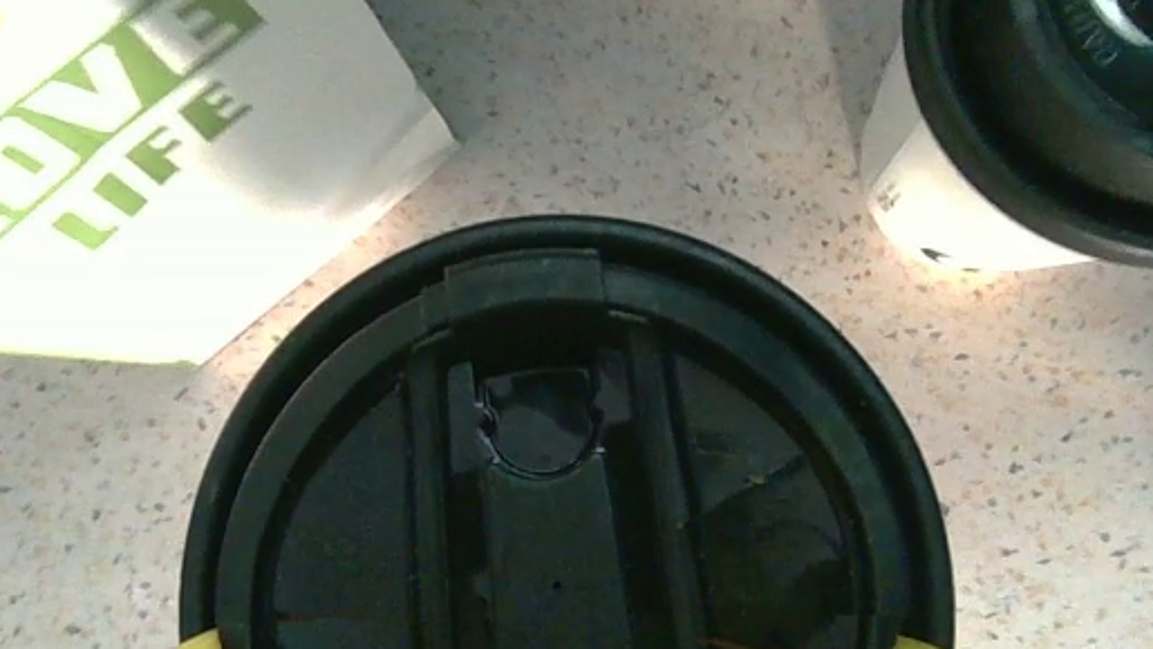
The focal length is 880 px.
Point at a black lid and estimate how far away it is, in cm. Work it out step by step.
Location: (569, 544)
Edge pixels: (186, 560), (945, 560)
Span in the image = 945 − 186 = 759 px
Physical span ≈ 8.0 cm
Distance = focal length × physical span / span in the image = 880 × 8.0 / 759 = 9.3 cm
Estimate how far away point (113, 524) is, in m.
0.278
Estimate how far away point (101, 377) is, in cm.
28.0
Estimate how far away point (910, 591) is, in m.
0.089
